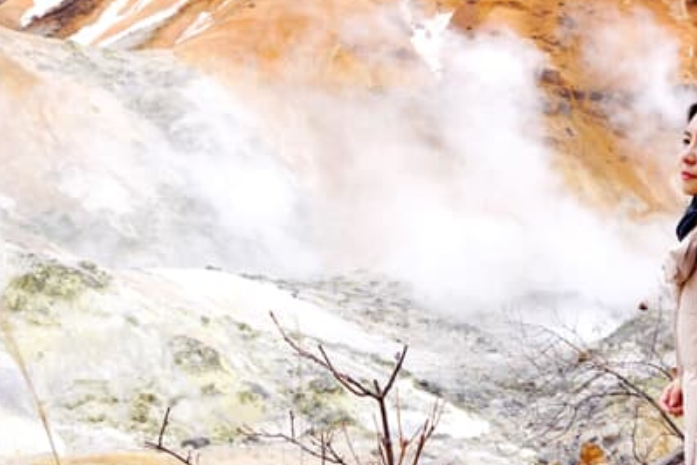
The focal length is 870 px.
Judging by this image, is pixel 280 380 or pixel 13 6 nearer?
pixel 280 380

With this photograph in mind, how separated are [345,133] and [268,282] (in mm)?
11598

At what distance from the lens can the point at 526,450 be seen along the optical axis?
13431 millimetres

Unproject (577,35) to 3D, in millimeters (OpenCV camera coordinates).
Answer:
(9845, -8397, 37385)

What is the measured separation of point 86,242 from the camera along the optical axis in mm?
23185

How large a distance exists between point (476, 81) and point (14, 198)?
19.0 meters

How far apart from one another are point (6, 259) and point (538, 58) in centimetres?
2653

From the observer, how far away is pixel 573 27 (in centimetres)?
3763

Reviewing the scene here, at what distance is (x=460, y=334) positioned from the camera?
2080 cm

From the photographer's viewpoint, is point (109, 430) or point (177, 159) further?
point (177, 159)

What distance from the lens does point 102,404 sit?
41.4ft

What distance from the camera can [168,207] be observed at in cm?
2538

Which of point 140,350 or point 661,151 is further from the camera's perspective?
point 661,151

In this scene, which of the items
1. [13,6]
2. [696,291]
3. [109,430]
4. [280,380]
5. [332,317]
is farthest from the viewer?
[13,6]

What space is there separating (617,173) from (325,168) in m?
11.4

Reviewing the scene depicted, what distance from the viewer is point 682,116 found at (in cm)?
3338

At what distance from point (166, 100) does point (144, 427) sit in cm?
1928

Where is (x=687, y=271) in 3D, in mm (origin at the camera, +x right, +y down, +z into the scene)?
(824, 96, 2081)

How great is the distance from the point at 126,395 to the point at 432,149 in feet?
69.1

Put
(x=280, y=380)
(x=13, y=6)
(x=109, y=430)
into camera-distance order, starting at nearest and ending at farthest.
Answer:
(x=109, y=430), (x=280, y=380), (x=13, y=6)

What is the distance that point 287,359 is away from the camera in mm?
15373

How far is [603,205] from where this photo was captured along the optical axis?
103 feet

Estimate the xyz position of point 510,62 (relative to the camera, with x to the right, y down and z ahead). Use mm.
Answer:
(6733, -6997, 35995)
